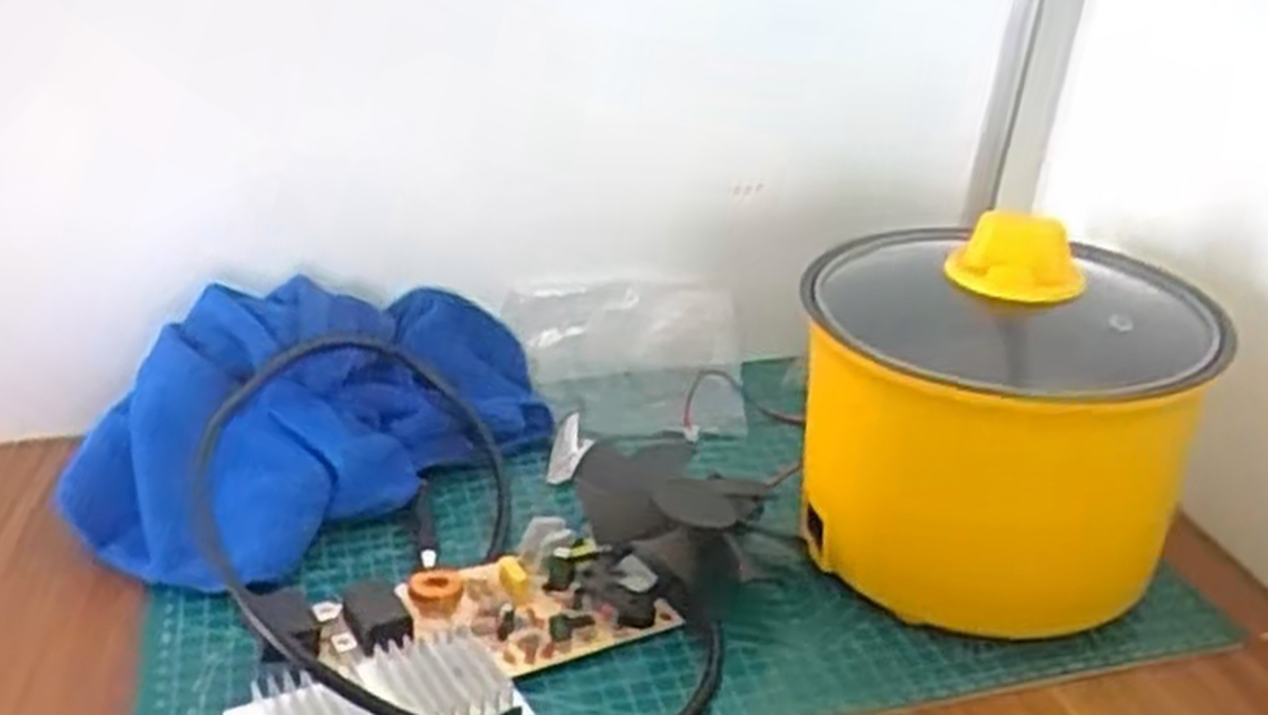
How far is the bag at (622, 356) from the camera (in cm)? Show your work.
Edge pixels: (502, 317), (736, 317)
Real span: about 12.8 cm
Apparent span = 736 - 502 = 234 px
Focal length: about 1230 px
Distance from the camera = focal length * real span / apparent span = 1230 * 12.8 / 234 = 67.3 cm
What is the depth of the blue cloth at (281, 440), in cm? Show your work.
Edge pixels: (69, 523), (483, 307)
Real span: about 22.2 cm
Apparent span = sqrt((483 - 69)^2 + (523 - 307)^2) = 467 px
Distance from the camera = focal length * real span / apparent span = 1230 * 22.2 / 467 = 58.5 cm
